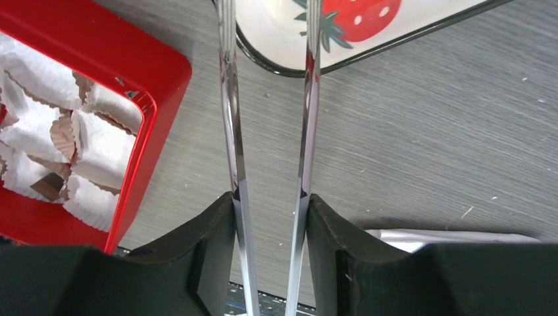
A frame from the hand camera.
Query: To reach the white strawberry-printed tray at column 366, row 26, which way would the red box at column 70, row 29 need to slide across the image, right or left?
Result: Right.
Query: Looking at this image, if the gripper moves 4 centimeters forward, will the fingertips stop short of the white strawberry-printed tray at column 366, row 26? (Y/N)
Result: Y.
